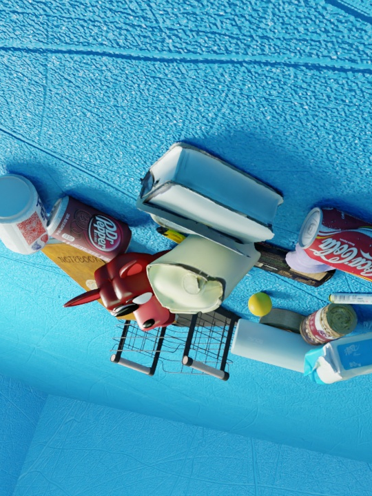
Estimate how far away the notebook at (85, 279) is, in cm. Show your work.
Opposite edges: (49, 241), (135, 318)
True size across the line of sight ≈ 20.2 cm
Apparent size = √((135 − 49)² + (318 − 241)²) = 115 px
Focal length ≈ 630 px
Depth = focal length × true size / apparent size = 630 × 20.2 / 115 = 110.7 cm
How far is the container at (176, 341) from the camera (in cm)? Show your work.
Opposite edges: (119, 337), (230, 344)
True size across the line of sight ≈ 22.0 cm
Apparent size = √((230 − 119)² + (344 − 337)²) = 111 px
Depth = focal length × true size / apparent size = 630 × 22.0 / 111 = 124.9 cm
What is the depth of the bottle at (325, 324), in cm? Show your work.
Opposite edges: (301, 335), (355, 312)
True size across the line of sight ≈ 9.8 cm
Apparent size = √((355 − 301)² + (335 − 312)²) = 59 px
Depth = focal length × true size / apparent size = 630 × 9.8 / 59 = 104.6 cm
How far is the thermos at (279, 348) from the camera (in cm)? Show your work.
Opposite edges: (236, 325), (317, 347)
True size across the line of sight ≈ 14.9 cm
Apparent size = √((317 − 236)² + (347 − 325)²) = 84 px
Depth = focal length × true size / apparent size = 630 × 14.9 / 84 = 111.8 cm
